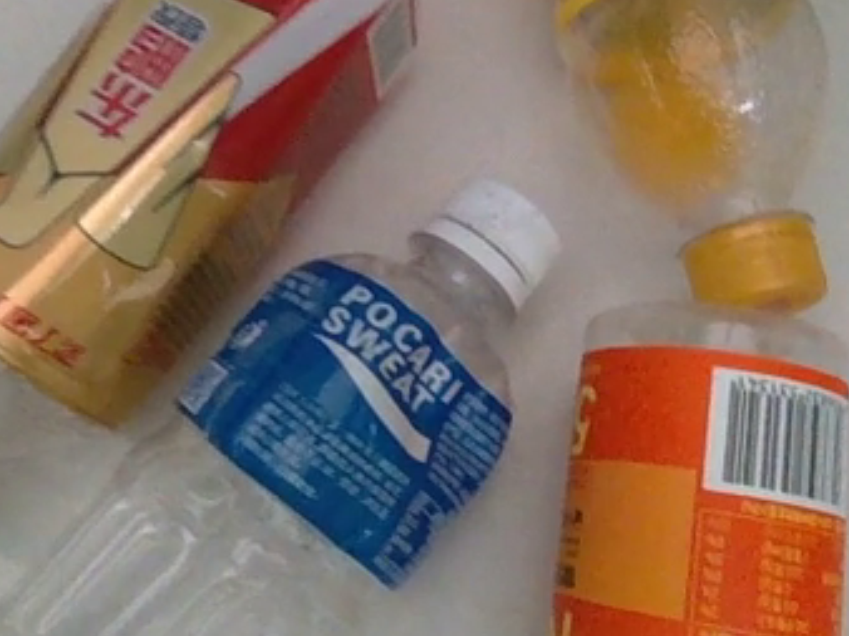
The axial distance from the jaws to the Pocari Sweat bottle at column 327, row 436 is 3.6 inches.
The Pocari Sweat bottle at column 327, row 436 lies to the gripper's left.
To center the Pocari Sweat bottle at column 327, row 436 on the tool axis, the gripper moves 0.6 inches to the left and 2.0 inches down.
